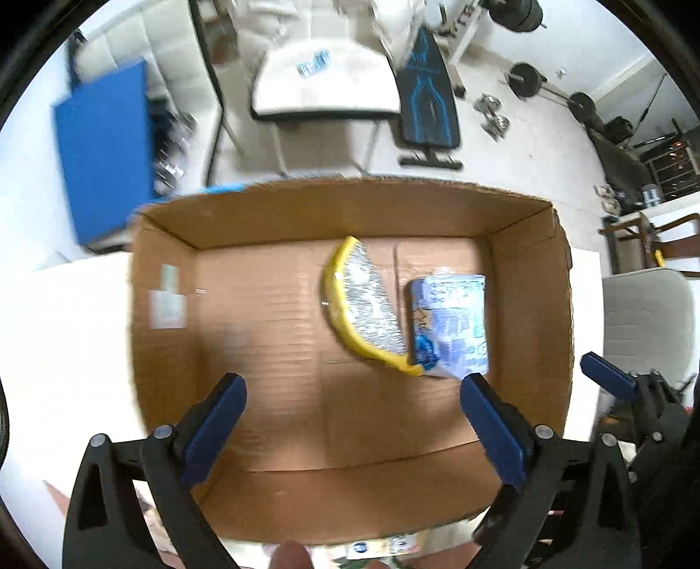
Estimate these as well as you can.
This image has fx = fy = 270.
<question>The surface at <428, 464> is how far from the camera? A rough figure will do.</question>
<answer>approx. 0.23 meters</answer>
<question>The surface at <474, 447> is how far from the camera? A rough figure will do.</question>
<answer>approx. 0.24 meters</answer>
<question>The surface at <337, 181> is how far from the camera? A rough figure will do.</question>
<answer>approx. 0.15 meters</answer>
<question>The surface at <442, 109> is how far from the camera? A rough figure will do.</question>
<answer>approx. 0.94 meters</answer>
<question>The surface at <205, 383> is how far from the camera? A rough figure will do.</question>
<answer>approx. 0.23 meters</answer>
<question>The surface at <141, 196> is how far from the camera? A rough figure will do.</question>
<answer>approx. 0.45 meters</answer>
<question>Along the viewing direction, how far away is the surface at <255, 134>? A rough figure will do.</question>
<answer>approx. 0.94 meters</answer>
